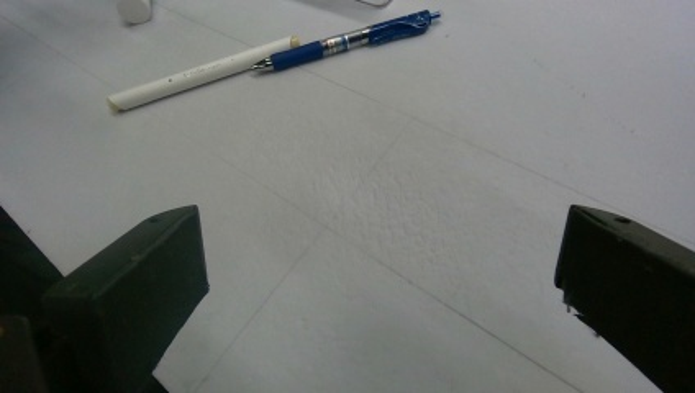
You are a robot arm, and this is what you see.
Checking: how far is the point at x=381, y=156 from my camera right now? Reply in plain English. Roughly 21.6 centimeters from the viewpoint.
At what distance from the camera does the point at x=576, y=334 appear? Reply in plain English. The depth is 15.6 centimeters.
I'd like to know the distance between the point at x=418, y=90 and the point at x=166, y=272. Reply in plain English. Best guess: 20.7 centimeters.
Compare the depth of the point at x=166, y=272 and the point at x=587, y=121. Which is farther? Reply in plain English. My answer is the point at x=587, y=121.
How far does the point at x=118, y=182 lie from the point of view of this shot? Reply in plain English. Close to 23.2 centimeters.
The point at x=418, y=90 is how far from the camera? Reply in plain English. Depth: 23.9 centimeters.
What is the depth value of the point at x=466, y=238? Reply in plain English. Roughly 18.5 centimeters.
